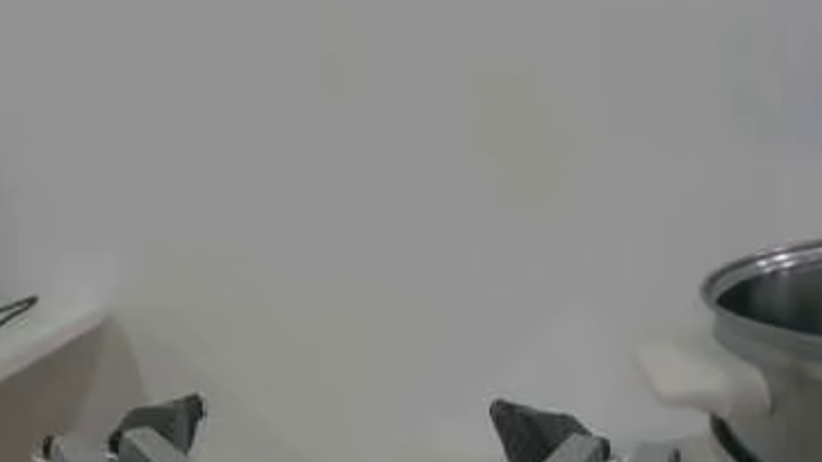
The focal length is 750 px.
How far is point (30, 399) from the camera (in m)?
0.827
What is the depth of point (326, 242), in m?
0.755
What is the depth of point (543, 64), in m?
0.705
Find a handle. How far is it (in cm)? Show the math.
Pixel: (700, 378)
Edges: (636, 359), (769, 390)
Apparent span = sqrt((769 - 636)**2 + (390 - 359)**2) = 137 px
True span ~ 6.5 cm
Depth = focal length * true span / apparent span = 750 * 6.5 / 137 = 35.6 cm
